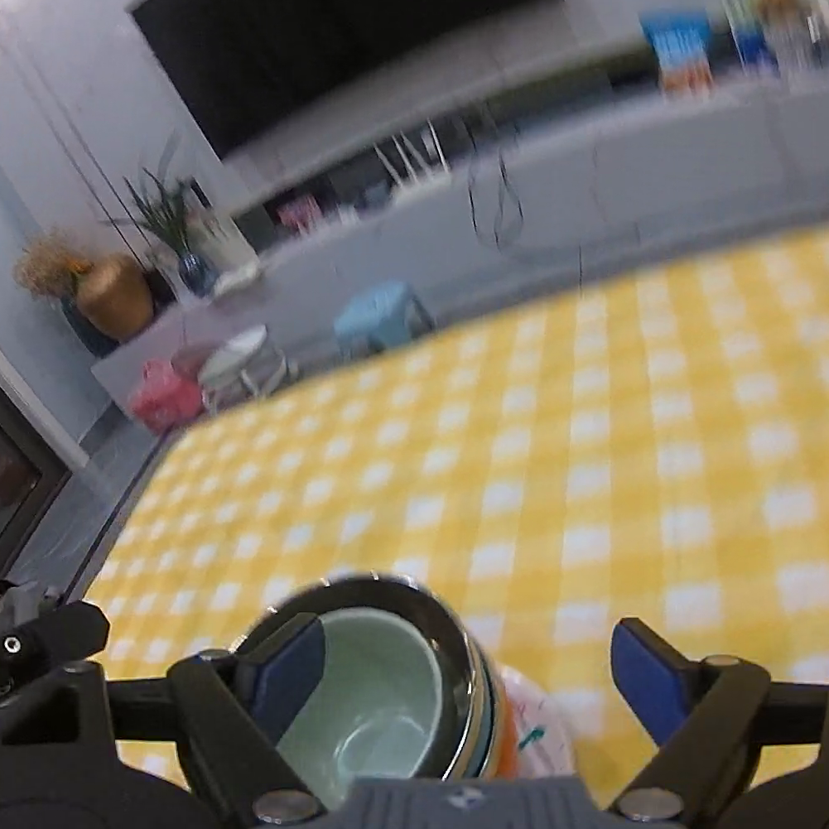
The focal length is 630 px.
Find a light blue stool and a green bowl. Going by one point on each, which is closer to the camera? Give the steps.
Light blue stool: at (380, 311), depth ≈ 147.4 cm
Green bowl: at (370, 701), depth ≈ 23.7 cm
Compare the depths: 23.7 < 147.4
Closer to the camera: green bowl
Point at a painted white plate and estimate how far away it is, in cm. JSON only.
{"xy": [536, 724], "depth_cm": 27.5}
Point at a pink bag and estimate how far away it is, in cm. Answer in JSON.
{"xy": [166, 402], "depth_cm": 192.1}
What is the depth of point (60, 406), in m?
2.242
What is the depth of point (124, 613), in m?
0.541
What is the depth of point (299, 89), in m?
1.508
